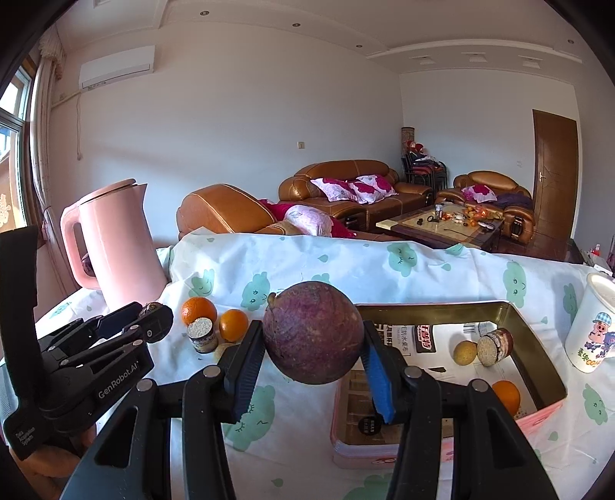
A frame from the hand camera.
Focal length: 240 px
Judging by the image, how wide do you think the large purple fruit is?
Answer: 4.3 cm.
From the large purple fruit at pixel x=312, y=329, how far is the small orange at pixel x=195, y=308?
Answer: 22.4 cm.
